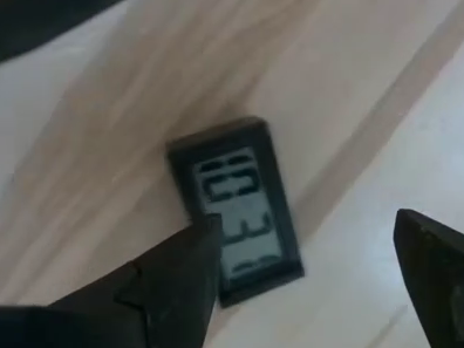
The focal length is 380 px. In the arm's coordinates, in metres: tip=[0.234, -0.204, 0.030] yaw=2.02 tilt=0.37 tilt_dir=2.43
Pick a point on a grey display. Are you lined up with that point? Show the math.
Grey display: pixel (241, 212)
Going straight down, the gripper lands at: (280, 201)
Gap right in the picture: about -0.015 m
Gap up in the picture: about -0.003 m
Picture right, in the arm's axes = (cos(yaw), sin(yaw)) = (cos(2.02), sin(2.02)) = (-0.434, 0.901)
Picture up, in the arm's axes = (-sin(yaw), cos(yaw)) = (-0.901, -0.434)
Move = gap right * picture right + gap up * picture up = -0.015 * (-0.434, 0.901) + (-0.003) * (-0.901, -0.434) = (0.009, -0.012) m
Goal = tip + move = (0.234, -0.204) + (0.009, -0.012) = (0.243, -0.216) m
Length of the move = sqrt(0.009^2 + (-0.012)^2) = 0.015 m
Lined up (within 0.02 m)? 0.015 < 0.02, so yes
